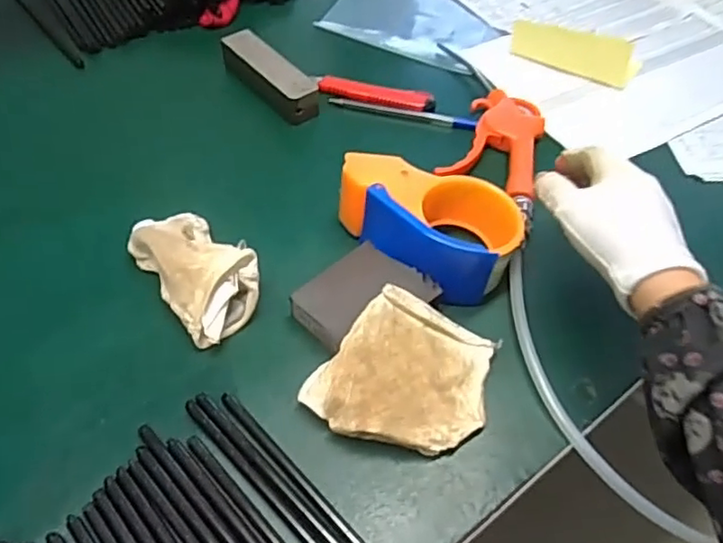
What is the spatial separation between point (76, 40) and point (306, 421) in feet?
1.612

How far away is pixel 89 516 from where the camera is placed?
349mm

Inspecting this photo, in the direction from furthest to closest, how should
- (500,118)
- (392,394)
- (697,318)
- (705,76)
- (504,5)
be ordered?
(504,5), (705,76), (500,118), (392,394), (697,318)

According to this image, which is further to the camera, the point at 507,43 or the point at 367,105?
the point at 507,43

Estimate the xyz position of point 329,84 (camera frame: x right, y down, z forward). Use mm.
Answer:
(-31, -182, 602)

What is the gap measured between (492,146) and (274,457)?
13.14 inches

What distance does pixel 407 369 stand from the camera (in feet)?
1.286

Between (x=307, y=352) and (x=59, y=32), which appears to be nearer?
(x=307, y=352)

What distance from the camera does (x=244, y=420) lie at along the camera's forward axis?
388mm

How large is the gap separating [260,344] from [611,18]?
57.5 centimetres

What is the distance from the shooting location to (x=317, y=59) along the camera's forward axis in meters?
0.659

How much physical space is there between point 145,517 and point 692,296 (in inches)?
12.76

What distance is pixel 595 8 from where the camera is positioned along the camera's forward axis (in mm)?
727

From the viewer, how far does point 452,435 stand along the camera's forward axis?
0.379m

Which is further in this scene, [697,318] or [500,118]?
[500,118]

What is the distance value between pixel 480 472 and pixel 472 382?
56mm

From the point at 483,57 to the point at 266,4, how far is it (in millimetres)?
255

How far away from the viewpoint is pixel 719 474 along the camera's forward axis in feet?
1.025

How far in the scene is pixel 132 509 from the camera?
351 millimetres

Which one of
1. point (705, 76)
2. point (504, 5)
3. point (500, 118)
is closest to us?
point (500, 118)

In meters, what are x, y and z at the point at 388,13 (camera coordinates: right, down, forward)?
(0.032, -0.297, 0.712)

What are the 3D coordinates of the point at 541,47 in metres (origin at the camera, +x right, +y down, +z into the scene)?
(0.184, -0.229, 0.634)

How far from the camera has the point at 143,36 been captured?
2.166 feet
